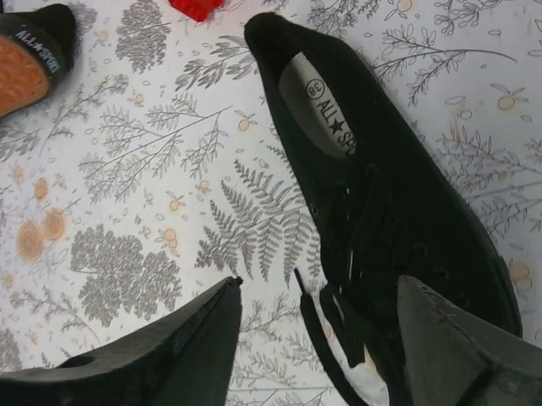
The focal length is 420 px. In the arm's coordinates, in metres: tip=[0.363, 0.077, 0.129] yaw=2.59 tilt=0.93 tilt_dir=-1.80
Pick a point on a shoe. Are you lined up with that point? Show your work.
Shoe: at (399, 227)
Where the gripper would land if it went straight down: (373, 268)
Offset right in the image ≈ 0.014 m
Offset up in the image ≈ 0.021 m
Image right, in the arm's axes = (cos(yaw), sin(yaw)) = (cos(2.59), sin(2.59)) = (-0.852, 0.524)
Image up, in the arm's axes = (-sin(yaw), cos(yaw)) = (-0.524, -0.852)
Move = offset right × image right + offset up × image up = 0.014 × (-0.852, 0.524) + 0.021 × (-0.524, -0.852) = (-0.023, -0.011) m
New position = tip + move = (0.363, 0.077) + (-0.023, -0.011) = (0.340, 0.066) m
Distance to move = √((-0.023)² + (-0.011)²) = 0.025 m
Lined up (within 0.02 m)? 0.025 ≥ 0.02, so no
